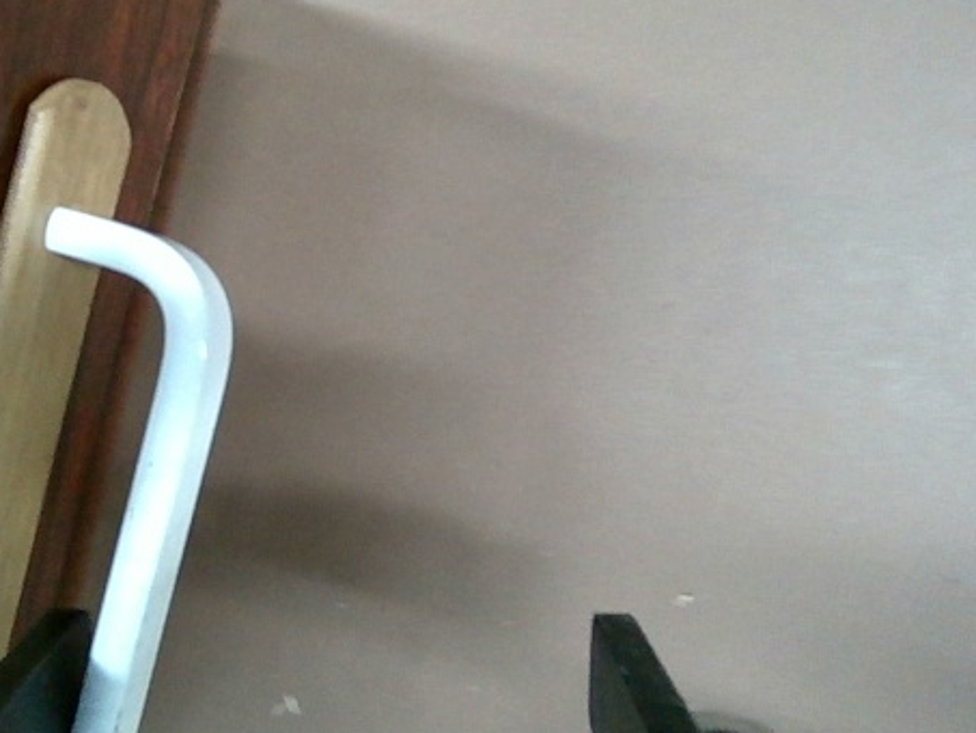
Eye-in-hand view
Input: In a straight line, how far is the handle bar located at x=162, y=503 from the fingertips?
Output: Around 5.5 centimetres
